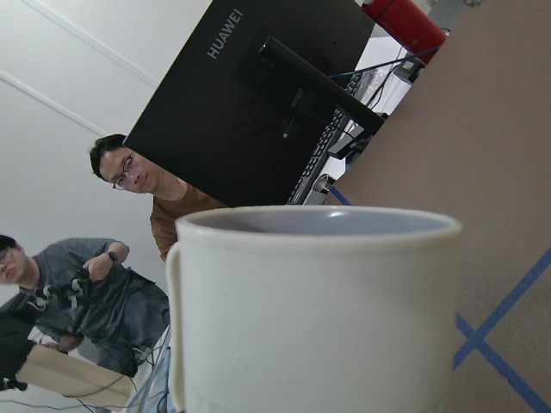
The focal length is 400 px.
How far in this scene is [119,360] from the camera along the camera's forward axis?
1.80m

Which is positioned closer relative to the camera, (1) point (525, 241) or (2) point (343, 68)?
(1) point (525, 241)

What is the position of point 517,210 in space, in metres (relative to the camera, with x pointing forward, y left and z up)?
(0.382, -0.232, -0.005)

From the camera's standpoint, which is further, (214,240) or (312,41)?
(312,41)

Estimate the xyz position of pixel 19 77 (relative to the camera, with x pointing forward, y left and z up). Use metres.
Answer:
(2.217, 1.438, 0.718)

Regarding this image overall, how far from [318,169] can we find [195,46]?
0.47 meters

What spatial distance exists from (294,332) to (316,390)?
1.5 centimetres

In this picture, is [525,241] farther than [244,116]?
No

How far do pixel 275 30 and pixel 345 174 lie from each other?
0.32 meters

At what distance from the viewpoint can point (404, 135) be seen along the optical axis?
2.027 feet

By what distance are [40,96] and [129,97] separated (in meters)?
0.49

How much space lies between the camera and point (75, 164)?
7.957 feet

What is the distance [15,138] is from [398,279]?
106.94 inches

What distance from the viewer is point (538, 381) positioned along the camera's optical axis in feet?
0.96

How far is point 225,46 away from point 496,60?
0.45 metres

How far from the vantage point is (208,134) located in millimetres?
725

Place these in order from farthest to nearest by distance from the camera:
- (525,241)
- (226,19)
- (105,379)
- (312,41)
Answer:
(105,379)
(312,41)
(226,19)
(525,241)

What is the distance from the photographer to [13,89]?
2229 millimetres

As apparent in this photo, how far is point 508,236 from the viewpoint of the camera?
376 millimetres

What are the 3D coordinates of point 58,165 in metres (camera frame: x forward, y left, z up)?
(2.405, 1.321, 0.240)

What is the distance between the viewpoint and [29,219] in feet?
8.07

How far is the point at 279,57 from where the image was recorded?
27.29 inches

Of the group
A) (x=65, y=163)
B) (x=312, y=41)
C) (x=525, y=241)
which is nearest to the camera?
(x=525, y=241)
